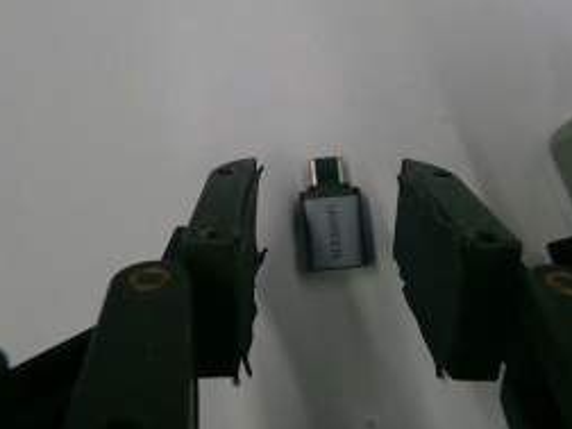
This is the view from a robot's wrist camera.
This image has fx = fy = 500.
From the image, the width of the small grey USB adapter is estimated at 0.5 inches.
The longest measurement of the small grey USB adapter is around 1.0 inches.
